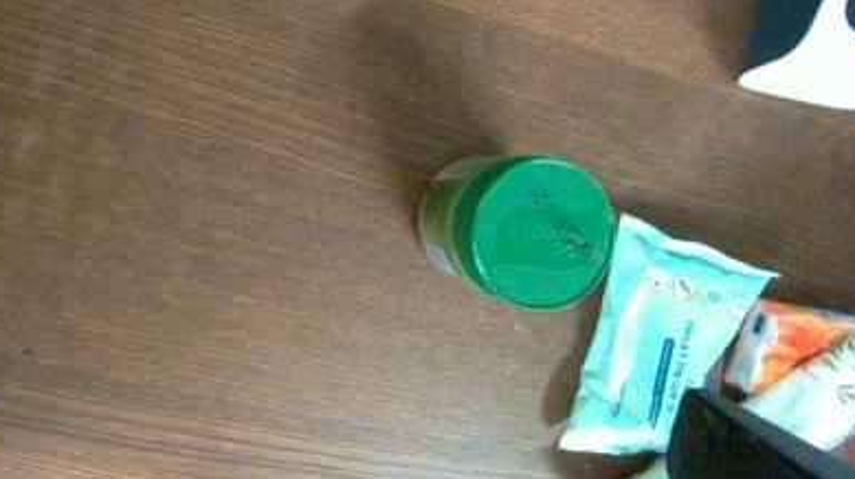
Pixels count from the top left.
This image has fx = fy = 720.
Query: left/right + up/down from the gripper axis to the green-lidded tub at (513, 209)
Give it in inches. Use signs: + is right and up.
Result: (3.1, -2.7)
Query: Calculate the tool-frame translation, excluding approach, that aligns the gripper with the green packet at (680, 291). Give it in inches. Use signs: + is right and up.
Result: (7.4, -5.7)
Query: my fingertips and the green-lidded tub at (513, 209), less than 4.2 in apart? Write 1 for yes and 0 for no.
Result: 0
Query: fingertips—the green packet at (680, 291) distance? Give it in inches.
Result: 13.4
